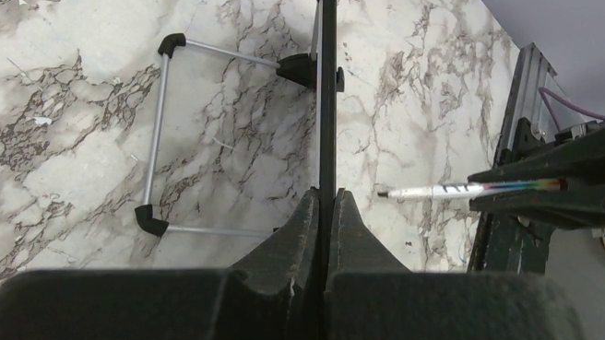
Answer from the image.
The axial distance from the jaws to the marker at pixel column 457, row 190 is 6.3 centimeters.
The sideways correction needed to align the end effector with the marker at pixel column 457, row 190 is 7.8 centimeters to the right.
